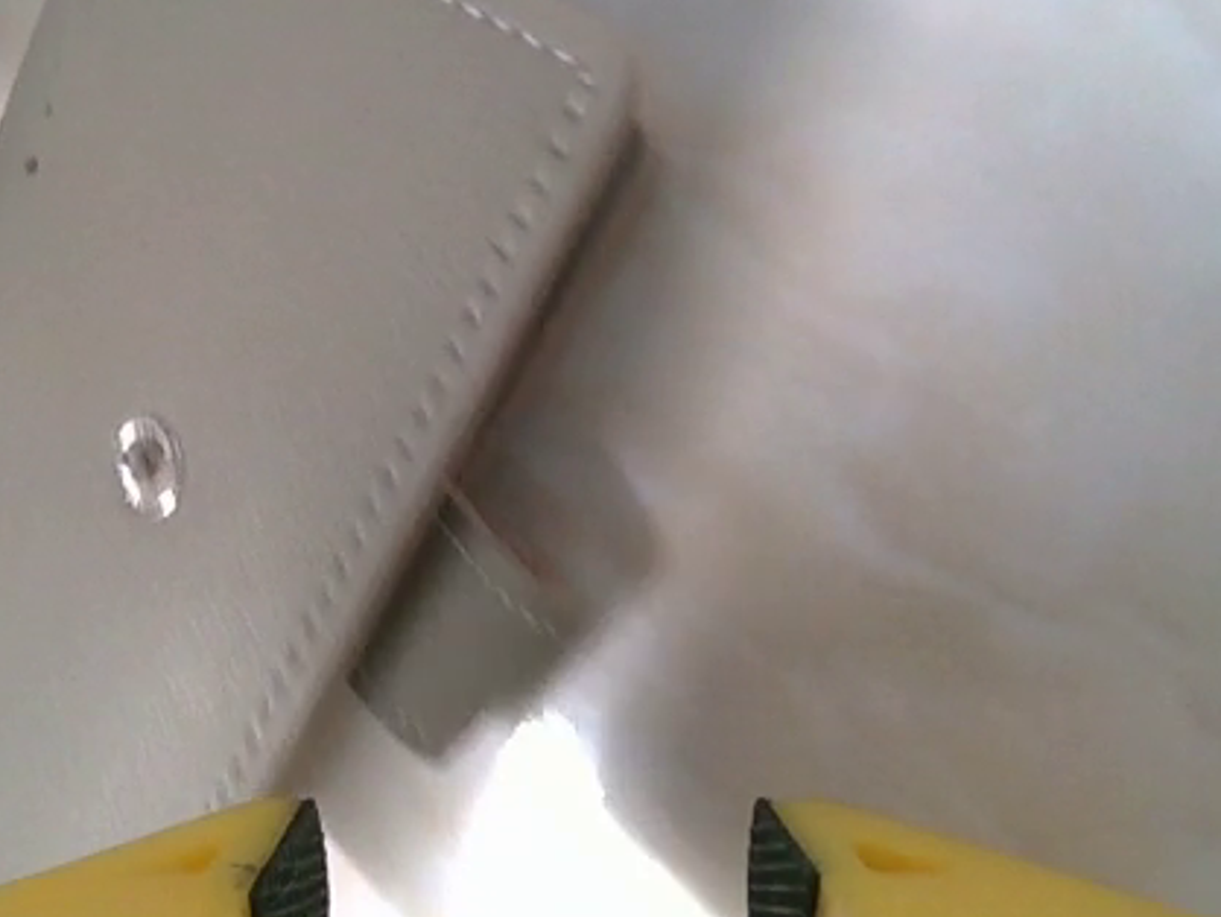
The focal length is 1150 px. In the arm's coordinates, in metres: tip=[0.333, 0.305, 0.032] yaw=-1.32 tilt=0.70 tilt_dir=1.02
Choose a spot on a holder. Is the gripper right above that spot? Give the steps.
Holder: pixel (240, 384)
Where the gripper would land: (640, 798)
Gap right in the picture: about -0.026 m
Gap up in the picture: about 0.040 m
Picture right, in the arm's axes = (cos(yaw), sin(yaw)) = (cos(-1.32), sin(-1.32)) = (0.248, -0.969)
Picture up, in the arm's axes = (-sin(yaw), cos(yaw)) = (0.969, 0.248)
Move = gap right * picture right + gap up * picture up = -0.026 * (0.248, -0.969) + 0.040 * (0.969, 0.248) = (0.032, 0.035) m
New position = tip + move = (0.333, 0.305) + (0.032, 0.035) = (0.365, 0.340) m
Length of the move = sqrt(0.032^2 + 0.035^2) = 0.047 m
Lined up (within 0.02 m)? 0.047 >= 0.02, so no
